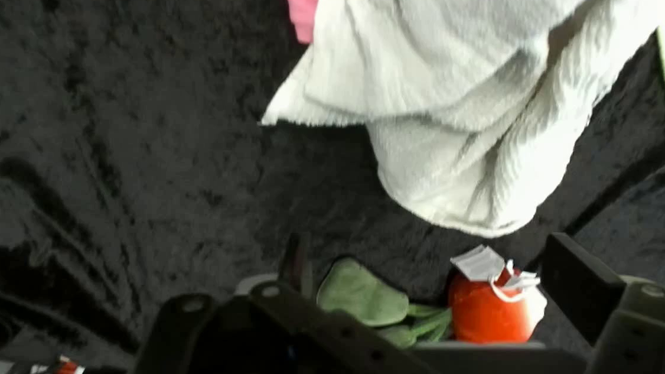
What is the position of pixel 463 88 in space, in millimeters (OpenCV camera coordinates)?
(73, -55, 238)

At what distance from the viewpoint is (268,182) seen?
13.50 inches

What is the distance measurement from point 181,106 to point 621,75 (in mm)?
362

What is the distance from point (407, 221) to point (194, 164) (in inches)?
7.03

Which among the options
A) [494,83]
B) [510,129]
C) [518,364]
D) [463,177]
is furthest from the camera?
[463,177]

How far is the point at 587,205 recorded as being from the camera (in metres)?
0.39

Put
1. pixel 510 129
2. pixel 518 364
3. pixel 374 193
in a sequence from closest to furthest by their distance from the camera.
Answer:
pixel 518 364 → pixel 510 129 → pixel 374 193

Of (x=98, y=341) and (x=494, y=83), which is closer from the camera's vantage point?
(x=494, y=83)

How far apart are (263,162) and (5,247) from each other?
0.640 ft

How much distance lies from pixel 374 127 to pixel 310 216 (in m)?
0.10

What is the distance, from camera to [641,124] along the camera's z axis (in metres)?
0.38

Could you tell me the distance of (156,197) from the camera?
33.4cm

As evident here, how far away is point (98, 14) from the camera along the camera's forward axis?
0.965ft

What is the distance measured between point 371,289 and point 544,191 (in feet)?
0.52

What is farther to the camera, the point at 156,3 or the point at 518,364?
the point at 156,3

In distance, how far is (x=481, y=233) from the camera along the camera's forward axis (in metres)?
0.32

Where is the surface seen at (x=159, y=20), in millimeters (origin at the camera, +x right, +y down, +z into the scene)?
(-118, -113, 301)

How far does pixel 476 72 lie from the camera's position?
228 mm

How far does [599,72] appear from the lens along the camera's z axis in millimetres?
241

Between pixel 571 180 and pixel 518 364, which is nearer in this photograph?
pixel 518 364

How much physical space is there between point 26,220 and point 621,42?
0.41m

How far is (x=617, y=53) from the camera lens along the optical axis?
0.792ft

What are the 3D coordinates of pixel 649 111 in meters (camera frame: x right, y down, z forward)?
(0.283, -0.067, 0.378)
